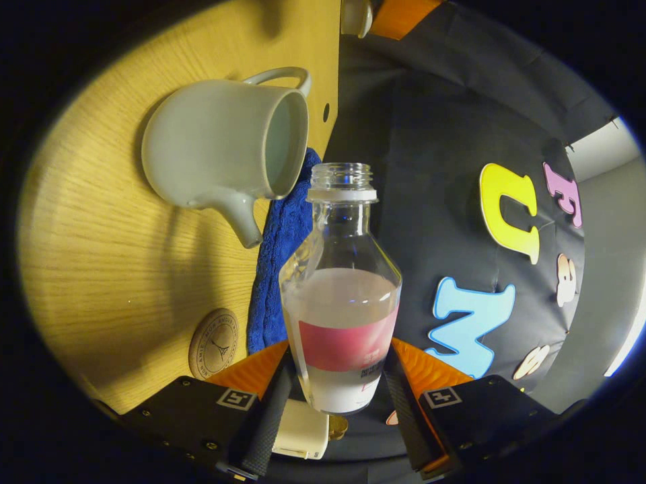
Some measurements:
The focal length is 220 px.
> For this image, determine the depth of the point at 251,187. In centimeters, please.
7.8
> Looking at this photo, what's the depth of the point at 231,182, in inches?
2.9
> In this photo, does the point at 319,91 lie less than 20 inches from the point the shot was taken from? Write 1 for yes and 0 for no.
1
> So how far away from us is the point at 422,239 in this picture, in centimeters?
48.6
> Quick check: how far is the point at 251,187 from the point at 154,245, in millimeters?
73
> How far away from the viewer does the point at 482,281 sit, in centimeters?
45.3
